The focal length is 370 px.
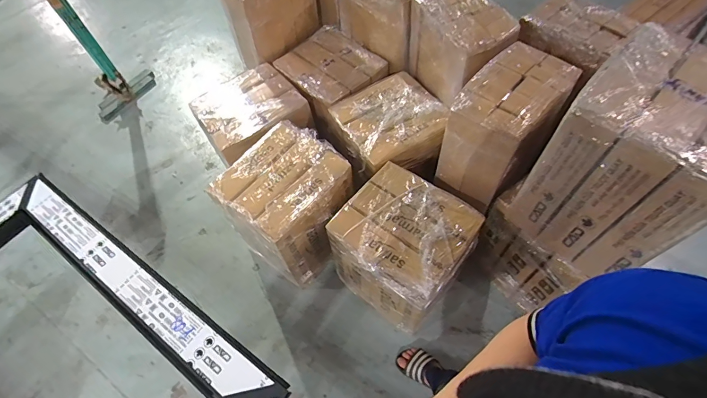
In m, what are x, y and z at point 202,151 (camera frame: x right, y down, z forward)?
(-0.862, -0.273, 2.093)

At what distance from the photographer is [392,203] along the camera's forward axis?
4.150 feet

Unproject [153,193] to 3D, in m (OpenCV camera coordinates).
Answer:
(-1.062, -0.031, 1.952)

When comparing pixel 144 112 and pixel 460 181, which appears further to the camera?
pixel 144 112

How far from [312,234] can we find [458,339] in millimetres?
724

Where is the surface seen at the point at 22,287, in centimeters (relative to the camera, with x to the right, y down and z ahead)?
(-153.2, 40.8, 170.5)

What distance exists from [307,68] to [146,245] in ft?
3.817

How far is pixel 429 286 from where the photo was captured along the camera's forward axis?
1100 millimetres

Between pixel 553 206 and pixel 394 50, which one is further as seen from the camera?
pixel 394 50

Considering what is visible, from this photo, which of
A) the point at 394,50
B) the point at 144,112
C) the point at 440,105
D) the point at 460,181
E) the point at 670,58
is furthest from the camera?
the point at 144,112

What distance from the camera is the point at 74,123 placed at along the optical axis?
226.0cm

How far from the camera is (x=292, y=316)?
5.128 ft

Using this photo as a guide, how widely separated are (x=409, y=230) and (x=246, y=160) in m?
0.677

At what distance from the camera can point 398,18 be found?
61.08 inches

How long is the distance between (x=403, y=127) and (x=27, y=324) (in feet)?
5.997

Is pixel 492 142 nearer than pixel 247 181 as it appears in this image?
Yes

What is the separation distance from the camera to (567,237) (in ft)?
3.448

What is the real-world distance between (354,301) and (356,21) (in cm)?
128.0

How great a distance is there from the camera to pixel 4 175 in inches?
79.88

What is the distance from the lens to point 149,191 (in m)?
1.957

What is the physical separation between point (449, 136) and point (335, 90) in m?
0.628

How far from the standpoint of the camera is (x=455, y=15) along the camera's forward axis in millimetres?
1351

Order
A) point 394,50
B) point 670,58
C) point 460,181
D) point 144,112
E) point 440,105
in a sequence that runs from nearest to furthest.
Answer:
point 670,58
point 460,181
point 440,105
point 394,50
point 144,112
